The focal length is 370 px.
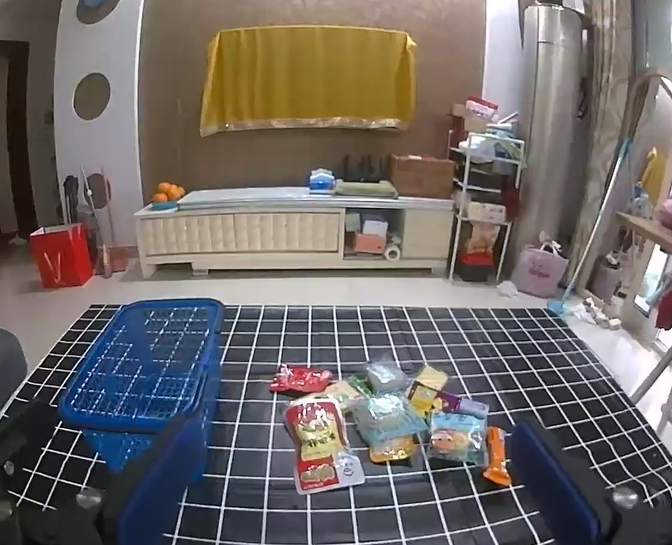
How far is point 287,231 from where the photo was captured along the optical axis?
189.9 cm

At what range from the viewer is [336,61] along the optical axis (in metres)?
1.814

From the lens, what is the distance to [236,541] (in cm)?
30.5

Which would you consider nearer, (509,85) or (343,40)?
(343,40)

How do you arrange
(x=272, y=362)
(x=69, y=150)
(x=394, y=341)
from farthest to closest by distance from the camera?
(x=69, y=150) > (x=394, y=341) > (x=272, y=362)

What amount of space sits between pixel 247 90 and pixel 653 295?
8.227ft

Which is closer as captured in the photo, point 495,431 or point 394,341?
point 495,431

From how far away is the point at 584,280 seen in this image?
188.3 cm

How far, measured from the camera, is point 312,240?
1933mm

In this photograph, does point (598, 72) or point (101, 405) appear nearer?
point (101, 405)

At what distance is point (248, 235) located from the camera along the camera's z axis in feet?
6.206

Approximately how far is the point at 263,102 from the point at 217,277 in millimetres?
1010

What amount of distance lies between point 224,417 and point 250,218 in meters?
1.481

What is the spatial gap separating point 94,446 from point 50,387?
0.291 meters

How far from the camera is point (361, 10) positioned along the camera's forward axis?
174.8 cm

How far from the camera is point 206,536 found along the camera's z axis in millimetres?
305

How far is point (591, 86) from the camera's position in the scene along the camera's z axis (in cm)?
158.0

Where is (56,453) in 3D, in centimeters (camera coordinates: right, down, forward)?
(-42.0, 24.7, 37.1)

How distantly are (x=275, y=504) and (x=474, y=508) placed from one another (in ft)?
0.775

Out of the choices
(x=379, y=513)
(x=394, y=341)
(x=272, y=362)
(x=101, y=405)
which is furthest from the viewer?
(x=394, y=341)

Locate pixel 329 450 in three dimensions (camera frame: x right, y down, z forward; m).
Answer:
(-0.010, 0.221, 0.419)

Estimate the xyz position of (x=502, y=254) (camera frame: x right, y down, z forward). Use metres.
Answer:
(0.952, -0.120, 1.953)

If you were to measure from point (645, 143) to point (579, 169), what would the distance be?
0.539m
